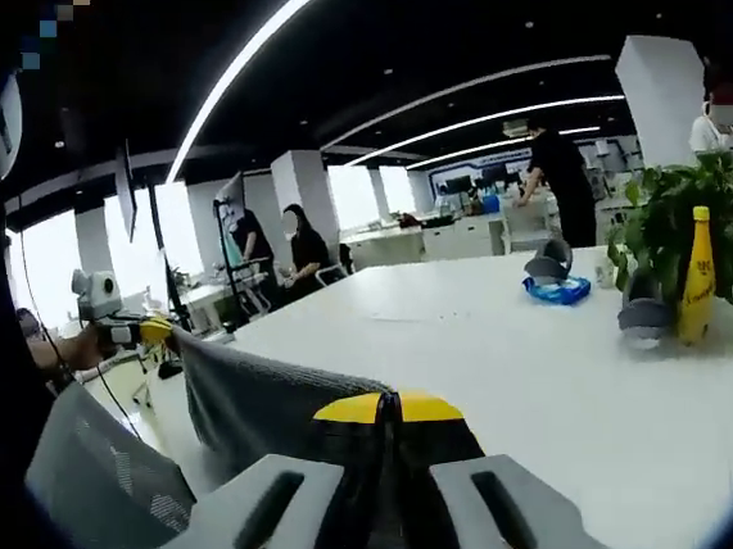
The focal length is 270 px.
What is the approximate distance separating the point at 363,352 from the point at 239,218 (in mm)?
1786

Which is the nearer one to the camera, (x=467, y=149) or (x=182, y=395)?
(x=182, y=395)

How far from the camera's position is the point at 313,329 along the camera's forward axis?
74.1 cm

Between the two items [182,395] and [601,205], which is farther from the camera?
[601,205]

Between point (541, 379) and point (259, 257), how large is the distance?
221.2cm

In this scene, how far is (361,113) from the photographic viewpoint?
3.791m

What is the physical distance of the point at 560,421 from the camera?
0.217 metres

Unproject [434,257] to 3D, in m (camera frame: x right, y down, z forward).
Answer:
(0.757, -0.194, 2.953)

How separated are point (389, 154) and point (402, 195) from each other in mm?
950

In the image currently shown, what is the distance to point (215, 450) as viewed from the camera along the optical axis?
0.932 feet

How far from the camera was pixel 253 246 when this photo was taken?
6.826 feet

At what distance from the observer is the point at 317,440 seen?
0.228 ft

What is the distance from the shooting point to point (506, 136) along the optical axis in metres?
4.915

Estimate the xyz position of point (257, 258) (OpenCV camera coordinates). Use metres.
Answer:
(-0.916, -0.132, 2.146)

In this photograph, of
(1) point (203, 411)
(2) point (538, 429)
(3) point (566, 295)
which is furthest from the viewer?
(3) point (566, 295)

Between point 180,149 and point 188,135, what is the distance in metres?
0.404

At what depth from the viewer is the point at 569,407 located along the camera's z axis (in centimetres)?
22.9

